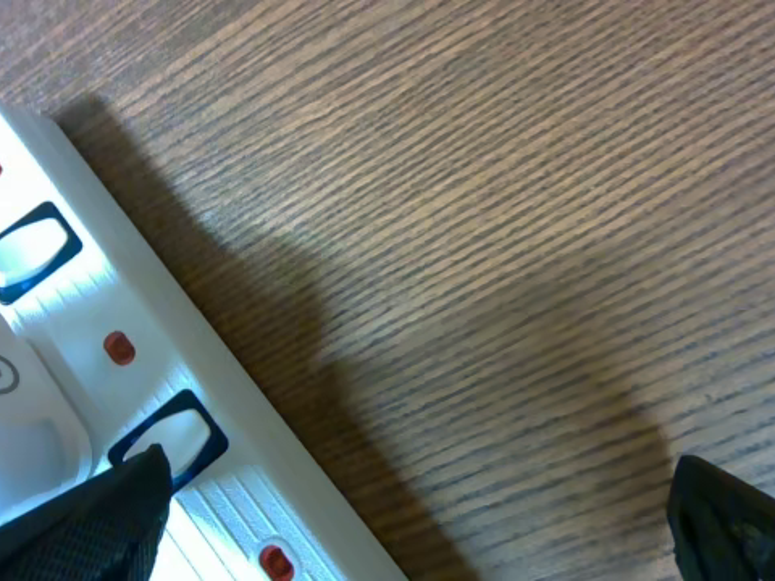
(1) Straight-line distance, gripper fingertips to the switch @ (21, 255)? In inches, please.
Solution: ~3.9 in
